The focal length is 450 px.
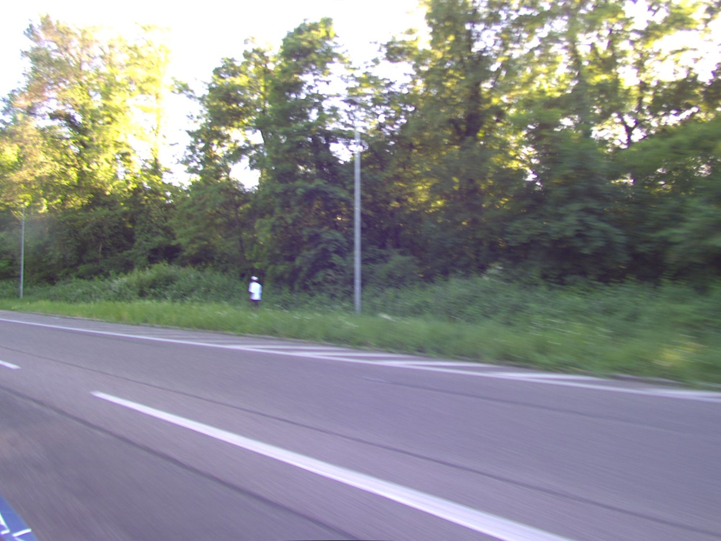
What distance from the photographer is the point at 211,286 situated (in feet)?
79.8

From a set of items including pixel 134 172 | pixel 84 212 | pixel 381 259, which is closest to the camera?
pixel 381 259

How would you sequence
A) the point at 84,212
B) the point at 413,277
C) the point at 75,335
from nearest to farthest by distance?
the point at 75,335 → the point at 413,277 → the point at 84,212

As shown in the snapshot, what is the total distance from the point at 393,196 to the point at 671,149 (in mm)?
11697

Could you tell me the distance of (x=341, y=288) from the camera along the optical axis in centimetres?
1978

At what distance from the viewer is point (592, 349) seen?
855 cm

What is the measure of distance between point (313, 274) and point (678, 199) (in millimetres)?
14070

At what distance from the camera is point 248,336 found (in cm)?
1265

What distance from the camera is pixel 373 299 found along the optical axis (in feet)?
60.6

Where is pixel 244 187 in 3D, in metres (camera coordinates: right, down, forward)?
(-7.25, -5.01, 27.71)

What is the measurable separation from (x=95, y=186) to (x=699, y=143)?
41.6 meters

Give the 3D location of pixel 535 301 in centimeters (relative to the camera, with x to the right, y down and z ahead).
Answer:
(512, 88, 1341)

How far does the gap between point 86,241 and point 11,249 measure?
720 cm

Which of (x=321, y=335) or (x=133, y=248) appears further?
(x=133, y=248)

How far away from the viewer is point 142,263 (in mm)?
34083

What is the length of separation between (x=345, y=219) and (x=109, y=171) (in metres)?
21.6

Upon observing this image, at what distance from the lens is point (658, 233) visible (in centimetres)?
1471

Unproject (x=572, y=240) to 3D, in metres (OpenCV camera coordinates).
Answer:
(8.53, -1.19, 18.52)

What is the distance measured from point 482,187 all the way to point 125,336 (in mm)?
19601

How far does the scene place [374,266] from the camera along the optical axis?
2147 centimetres

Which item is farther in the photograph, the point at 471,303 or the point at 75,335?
the point at 471,303

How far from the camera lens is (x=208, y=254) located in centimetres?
3479

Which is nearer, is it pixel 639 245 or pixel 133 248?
pixel 639 245
